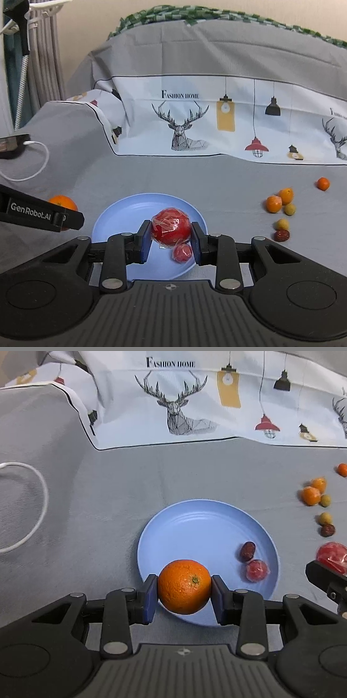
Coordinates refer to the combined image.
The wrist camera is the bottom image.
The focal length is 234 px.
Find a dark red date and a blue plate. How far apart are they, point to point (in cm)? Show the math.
Dark red date: pixel (247, 550), depth ≈ 32.5 cm
Blue plate: pixel (193, 531), depth ≈ 34.8 cm
Offset in the image plane ≈ 8.2 cm
Depth offset = 34.8 - 32.5 = 2.3 cm
Distance = √(offset in the image plane² + depth offset²) = √(8.2² + 2.3²) = 8.5 cm
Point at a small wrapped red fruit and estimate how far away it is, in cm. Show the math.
Position in the image: (257, 571)
Edges: (257, 559), (257, 582)
Span in pixels = 582 - 559 = 23 px
Real span ≈ 3.1 cm
Depth = focal length · real span / span in pixels = 234 · 3.1 / 23 = 31.5 cm
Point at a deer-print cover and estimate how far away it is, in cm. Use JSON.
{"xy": [224, 396], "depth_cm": 54.3}
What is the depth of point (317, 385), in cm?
53.5
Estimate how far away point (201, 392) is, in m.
0.533
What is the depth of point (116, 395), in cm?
47.4
